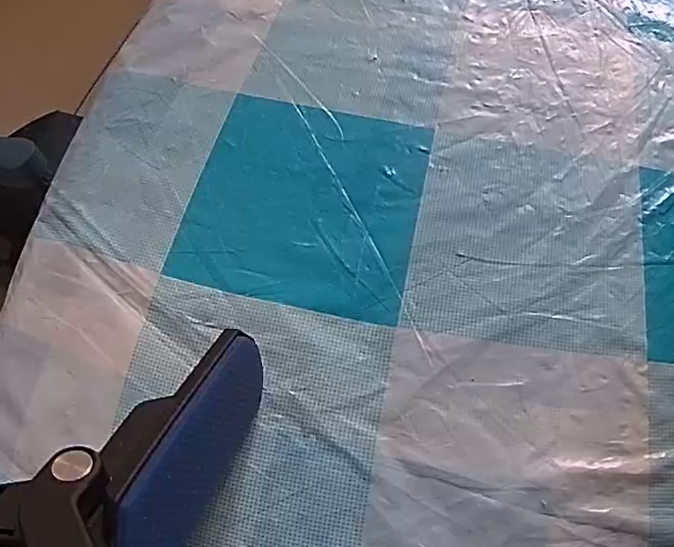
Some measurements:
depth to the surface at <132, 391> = 128 millimetres
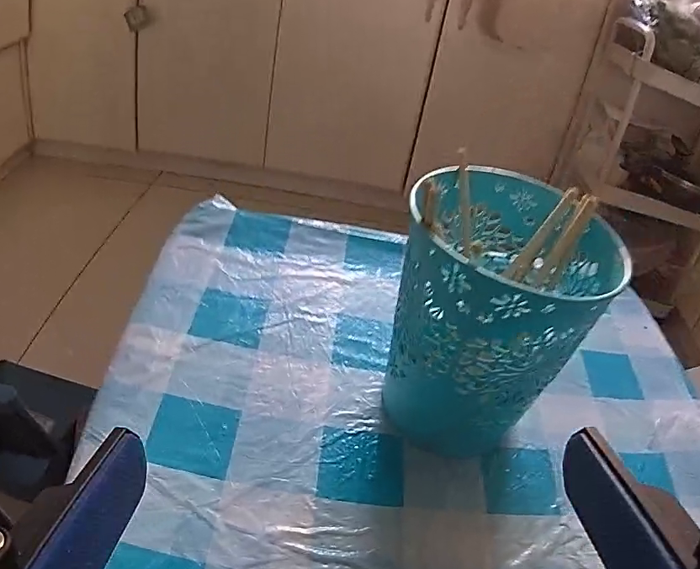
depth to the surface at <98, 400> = 321 millimetres
